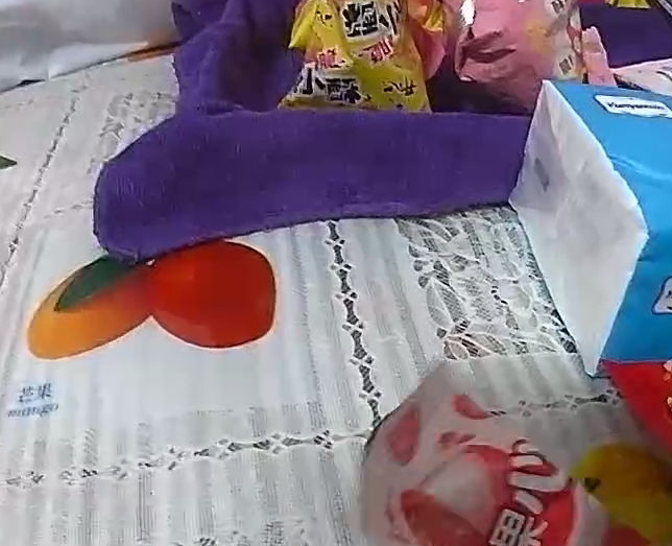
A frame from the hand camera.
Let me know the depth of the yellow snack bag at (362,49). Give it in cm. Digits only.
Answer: 23.6
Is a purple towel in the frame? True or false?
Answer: true
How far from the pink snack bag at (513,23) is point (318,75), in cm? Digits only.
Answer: 7.9
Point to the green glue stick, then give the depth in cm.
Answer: not in the image
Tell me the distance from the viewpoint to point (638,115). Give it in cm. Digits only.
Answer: 18.3
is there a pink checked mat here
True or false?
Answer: false
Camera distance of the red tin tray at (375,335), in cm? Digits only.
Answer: not found
